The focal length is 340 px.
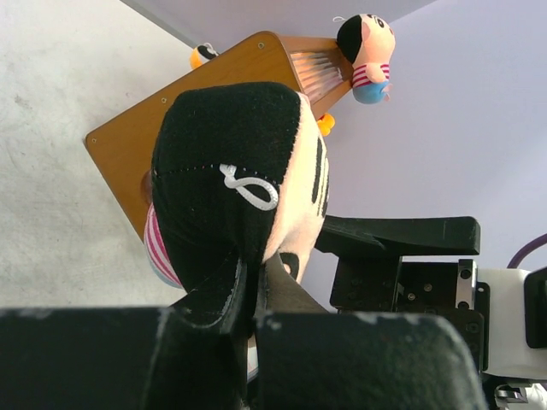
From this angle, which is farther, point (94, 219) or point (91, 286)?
point (94, 219)

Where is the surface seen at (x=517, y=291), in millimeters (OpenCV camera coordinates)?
(146, 49, 197)

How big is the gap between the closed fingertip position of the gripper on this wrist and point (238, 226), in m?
0.032

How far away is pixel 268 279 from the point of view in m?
0.097

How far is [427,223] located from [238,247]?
0.137m

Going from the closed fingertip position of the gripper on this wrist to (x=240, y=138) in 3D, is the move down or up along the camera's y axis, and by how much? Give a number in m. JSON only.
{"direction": "up", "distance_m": 0.043}

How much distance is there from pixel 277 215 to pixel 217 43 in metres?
0.809

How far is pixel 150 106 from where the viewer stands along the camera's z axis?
0.393 metres

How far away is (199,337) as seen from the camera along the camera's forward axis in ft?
0.147

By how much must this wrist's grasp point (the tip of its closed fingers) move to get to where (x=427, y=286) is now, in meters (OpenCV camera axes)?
(0.107, 0.034, 0.069)

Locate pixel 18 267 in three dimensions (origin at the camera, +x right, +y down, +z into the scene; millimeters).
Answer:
(-268, 62, 352)

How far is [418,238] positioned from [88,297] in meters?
0.386

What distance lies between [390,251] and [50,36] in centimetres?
51.8

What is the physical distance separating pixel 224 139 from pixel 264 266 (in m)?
0.049

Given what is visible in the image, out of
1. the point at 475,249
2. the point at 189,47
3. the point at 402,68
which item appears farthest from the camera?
the point at 402,68

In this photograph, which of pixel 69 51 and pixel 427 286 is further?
pixel 69 51

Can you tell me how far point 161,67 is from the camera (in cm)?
64.1

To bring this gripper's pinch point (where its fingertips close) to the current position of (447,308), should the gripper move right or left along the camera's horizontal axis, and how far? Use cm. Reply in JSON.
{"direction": "right", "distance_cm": 10.9}

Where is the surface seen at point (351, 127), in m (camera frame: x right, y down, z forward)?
(0.217, -0.221, 0.912)

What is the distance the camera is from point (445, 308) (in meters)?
0.198

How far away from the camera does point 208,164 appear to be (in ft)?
0.397

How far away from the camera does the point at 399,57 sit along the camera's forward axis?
86.1cm

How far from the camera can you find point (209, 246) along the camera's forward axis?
0.130 meters

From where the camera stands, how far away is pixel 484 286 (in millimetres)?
203

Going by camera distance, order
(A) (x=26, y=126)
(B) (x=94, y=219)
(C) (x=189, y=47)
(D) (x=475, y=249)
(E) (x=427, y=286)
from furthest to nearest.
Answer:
(C) (x=189, y=47) > (B) (x=94, y=219) > (A) (x=26, y=126) > (E) (x=427, y=286) > (D) (x=475, y=249)

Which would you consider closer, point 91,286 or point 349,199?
point 91,286

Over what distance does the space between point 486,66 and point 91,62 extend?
0.824 m
